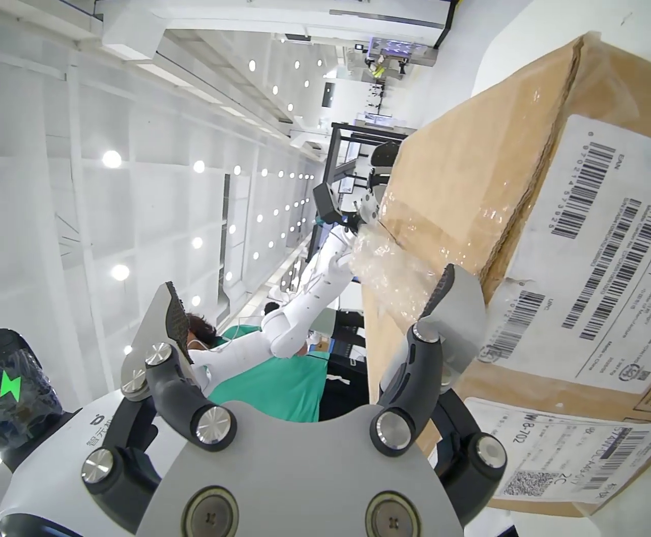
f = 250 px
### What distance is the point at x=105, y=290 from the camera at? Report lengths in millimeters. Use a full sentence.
From the lens, the point at x=105, y=290 is about 3355 mm away.

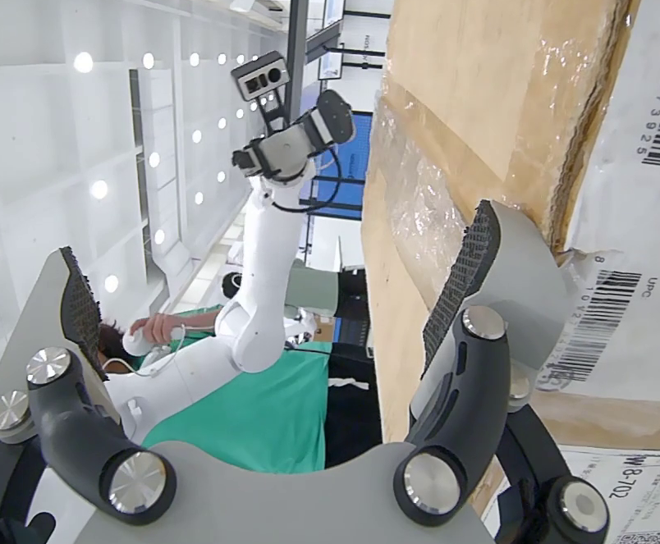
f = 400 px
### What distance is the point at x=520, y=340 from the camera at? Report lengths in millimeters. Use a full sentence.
From the lens, the point at x=520, y=340 is about 95 mm away.

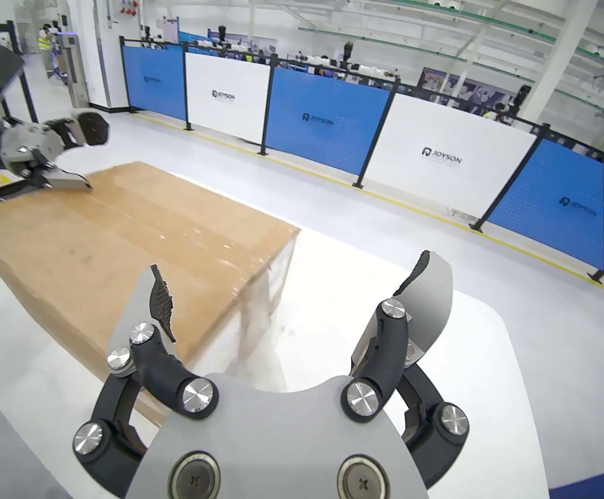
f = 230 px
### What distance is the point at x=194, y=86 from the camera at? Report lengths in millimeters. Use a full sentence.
From the lens, the point at x=194, y=86 is about 3186 mm away.

